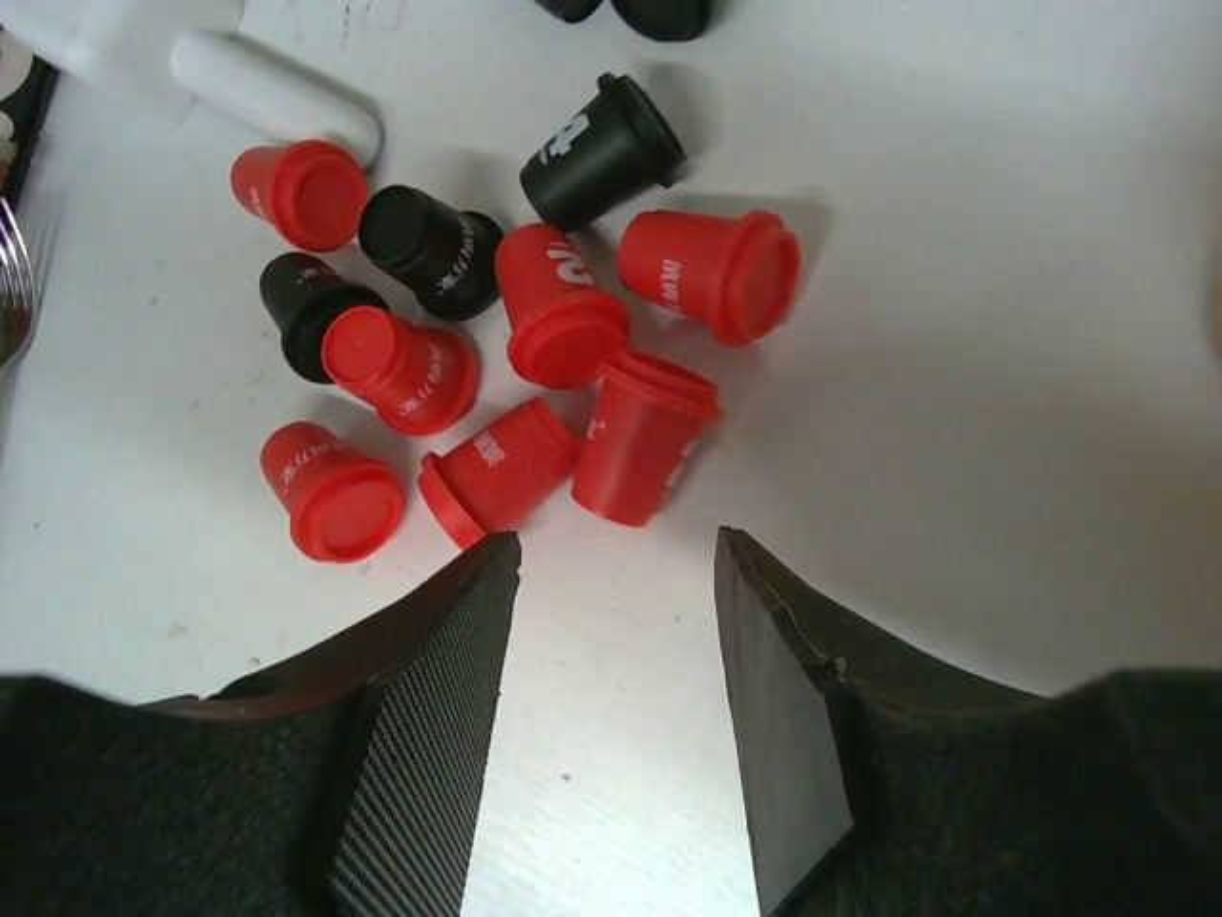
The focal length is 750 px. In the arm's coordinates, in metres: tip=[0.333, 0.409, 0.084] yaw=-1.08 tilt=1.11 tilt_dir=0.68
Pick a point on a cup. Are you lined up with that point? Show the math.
Cup: at (413, 373)
Where the gripper would land if it went straight down: (684, 571)
Error right in the image: about -0.070 m
Error up in the image: about 0.057 m
Image right, in the arm's axes = (cos(yaw), sin(yaw)) = (cos(-1.08), sin(-1.08)) = (0.471, -0.882)
Image up, in the arm's axes = (-sin(yaw), cos(yaw)) = (0.882, 0.471)
Move = error right * image right + error up * image up = -0.070 * (0.471, -0.882) + 0.057 * (0.882, 0.471) = (0.017, 0.089) m
Goal = tip + move = (0.333, 0.409) + (0.017, 0.089) = (0.350, 0.498) m
Distance to move = sqrt(0.017^2 + 0.089^2) = 0.091 m
Lined up (within 0.02 m)? 0.091 >= 0.02, so no
